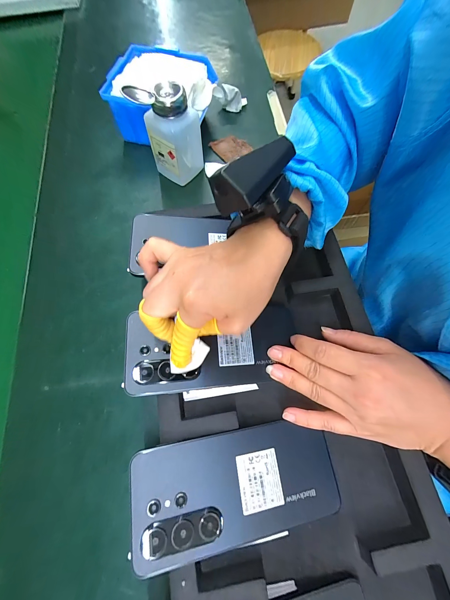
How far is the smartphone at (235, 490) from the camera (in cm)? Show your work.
Edges: (130, 520), (332, 466)
Actual size parallel to the image plane: about 17.1 cm
Apparent size = sqrt((332 - 130)^2 + (520 - 466)^2) = 209 px
Focal length: about 230 px
Distance from the camera = focal length * actual size / apparent size = 230 * 17.1 / 209 = 18.8 cm
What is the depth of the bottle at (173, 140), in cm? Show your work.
Edges: (158, 83), (184, 186)
Actual size parallel to the image plane: about 13.6 cm
Apparent size = sqrt((184 - 158)^2 + (186 - 83)^2) = 106 px
Distance from the camera = focal length * actual size / apparent size = 230 * 13.6 / 106 = 29.5 cm
